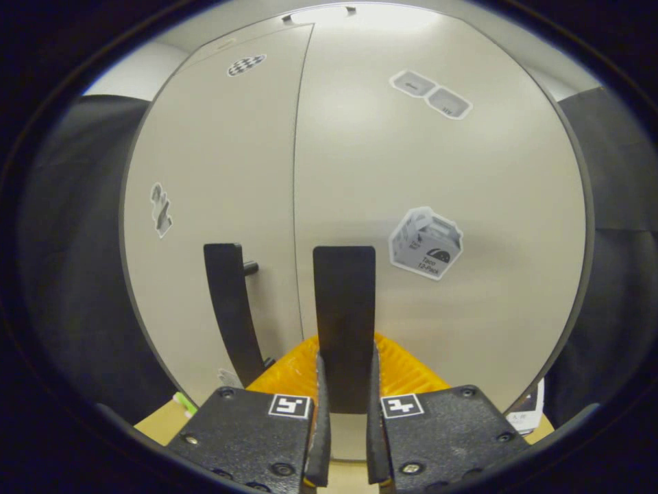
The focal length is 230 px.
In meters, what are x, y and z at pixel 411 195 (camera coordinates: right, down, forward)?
(0.052, -0.038, 0.130)

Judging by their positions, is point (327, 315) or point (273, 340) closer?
point (327, 315)

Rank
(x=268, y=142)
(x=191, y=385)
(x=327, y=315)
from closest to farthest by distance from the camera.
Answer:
(x=327, y=315) < (x=268, y=142) < (x=191, y=385)

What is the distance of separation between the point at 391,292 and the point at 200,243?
16.1cm

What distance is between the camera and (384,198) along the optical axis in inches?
5.28

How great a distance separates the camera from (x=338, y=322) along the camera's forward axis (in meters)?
0.106

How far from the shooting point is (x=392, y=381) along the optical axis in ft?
0.252

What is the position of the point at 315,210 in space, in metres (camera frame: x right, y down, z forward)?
(-0.009, -0.027, 0.145)

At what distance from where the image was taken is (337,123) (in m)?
0.135

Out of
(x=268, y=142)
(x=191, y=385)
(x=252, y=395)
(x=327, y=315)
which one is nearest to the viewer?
(x=252, y=395)

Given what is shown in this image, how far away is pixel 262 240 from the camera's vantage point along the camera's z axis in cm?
15.5

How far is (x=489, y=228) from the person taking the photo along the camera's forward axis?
0.395 feet

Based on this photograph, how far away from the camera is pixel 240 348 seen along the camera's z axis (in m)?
0.123

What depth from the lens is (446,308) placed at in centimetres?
13.3

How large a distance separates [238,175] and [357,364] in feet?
0.553

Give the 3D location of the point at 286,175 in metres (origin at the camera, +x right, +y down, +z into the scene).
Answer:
(-0.031, -0.057, 0.146)

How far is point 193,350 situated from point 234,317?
15.2 centimetres

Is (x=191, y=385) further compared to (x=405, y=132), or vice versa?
(x=191, y=385)

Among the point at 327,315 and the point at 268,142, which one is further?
the point at 268,142

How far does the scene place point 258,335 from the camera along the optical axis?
16.7 cm

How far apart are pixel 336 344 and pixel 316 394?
0.038m

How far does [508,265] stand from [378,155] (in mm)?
128

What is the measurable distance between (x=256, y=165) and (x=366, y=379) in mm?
180
